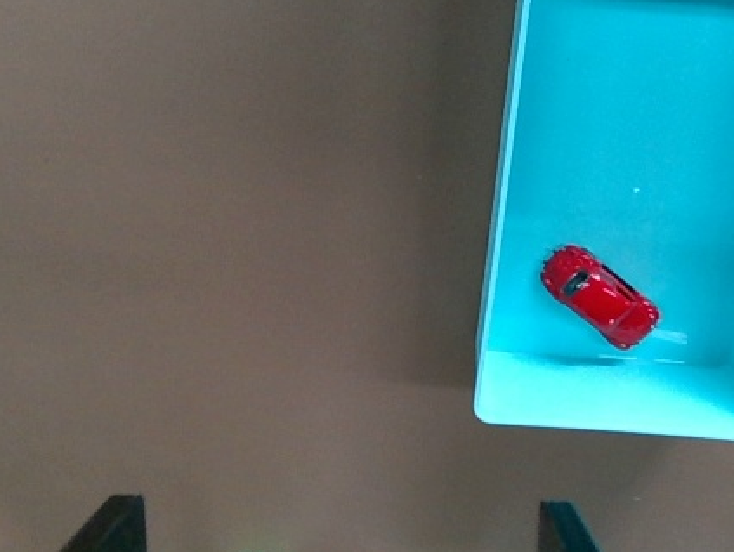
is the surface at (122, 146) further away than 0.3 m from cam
Yes
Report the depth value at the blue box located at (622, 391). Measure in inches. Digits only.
20.6
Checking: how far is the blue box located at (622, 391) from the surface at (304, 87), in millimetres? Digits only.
343
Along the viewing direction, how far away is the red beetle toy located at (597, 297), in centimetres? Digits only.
51.6
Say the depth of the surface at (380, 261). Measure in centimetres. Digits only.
55.5
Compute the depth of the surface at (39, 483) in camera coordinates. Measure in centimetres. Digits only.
64.9
